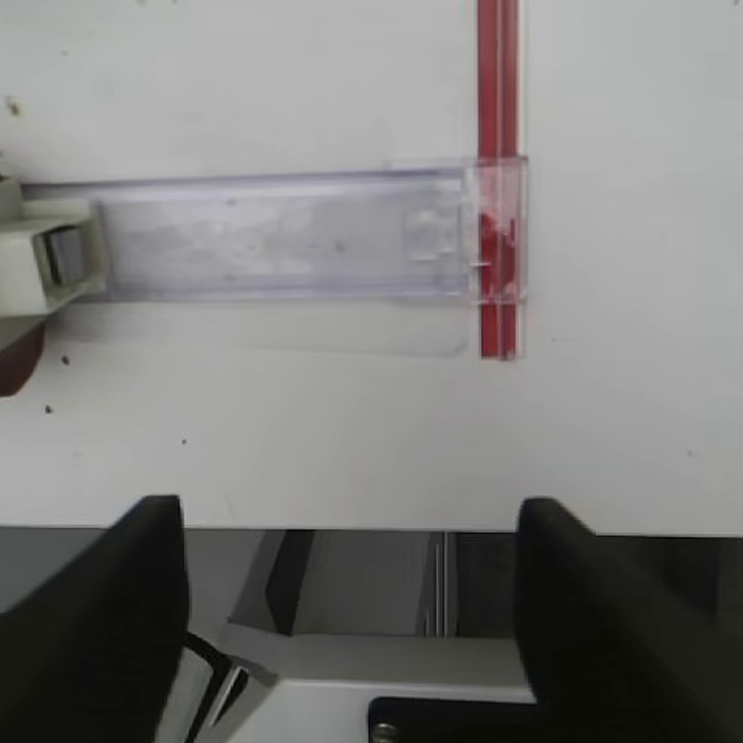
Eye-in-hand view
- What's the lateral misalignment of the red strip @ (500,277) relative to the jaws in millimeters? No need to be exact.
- 41 mm to the right
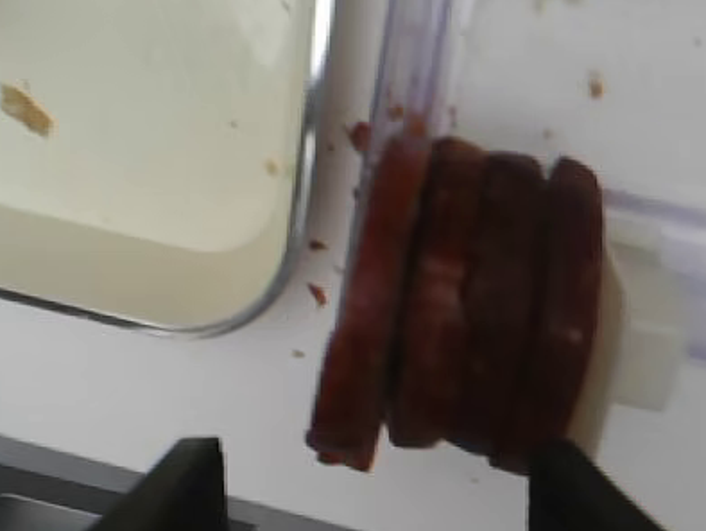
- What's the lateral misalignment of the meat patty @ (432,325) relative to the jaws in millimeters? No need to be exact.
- 9 mm to the right
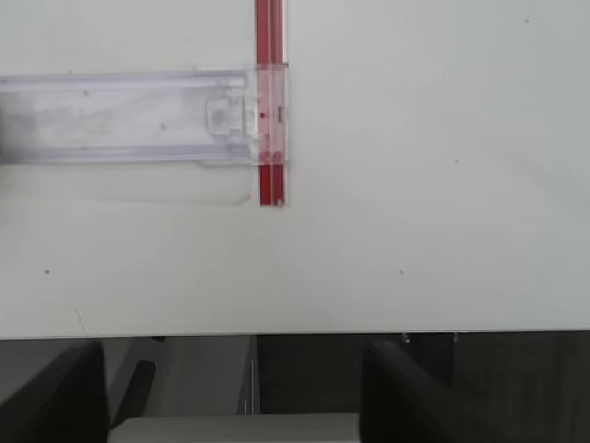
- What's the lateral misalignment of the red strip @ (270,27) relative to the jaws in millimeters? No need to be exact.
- 14 mm to the right
